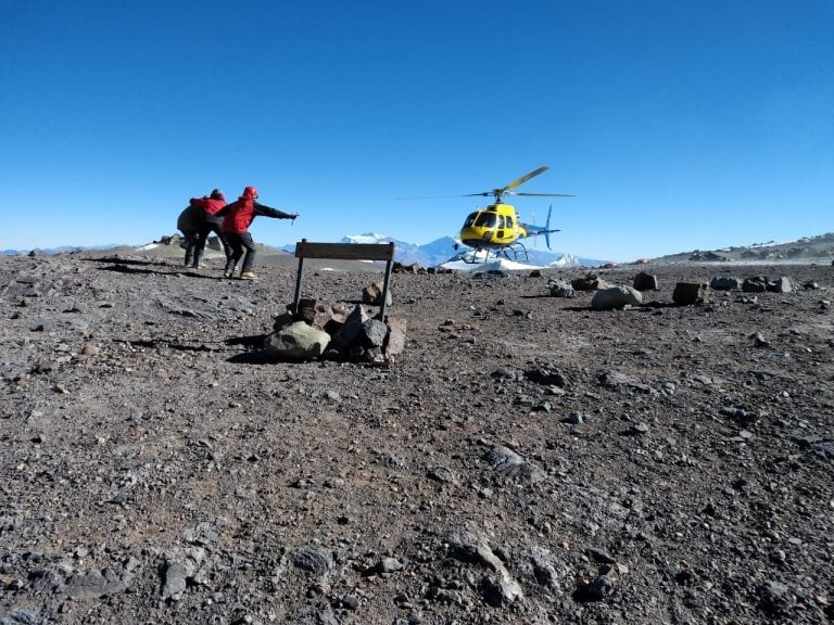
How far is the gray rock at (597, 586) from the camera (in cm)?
275.0
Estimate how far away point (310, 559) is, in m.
2.791
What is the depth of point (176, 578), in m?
2.562
